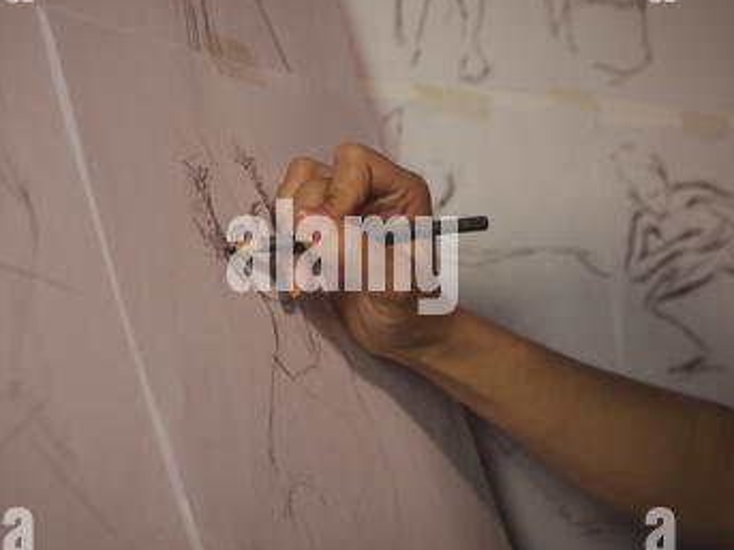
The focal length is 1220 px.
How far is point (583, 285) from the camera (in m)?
0.803
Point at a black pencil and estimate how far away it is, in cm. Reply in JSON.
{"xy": [411, 234], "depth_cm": 61.8}
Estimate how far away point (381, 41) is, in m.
0.813
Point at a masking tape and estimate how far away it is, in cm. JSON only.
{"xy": [452, 101], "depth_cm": 81.3}
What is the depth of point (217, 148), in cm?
57.9
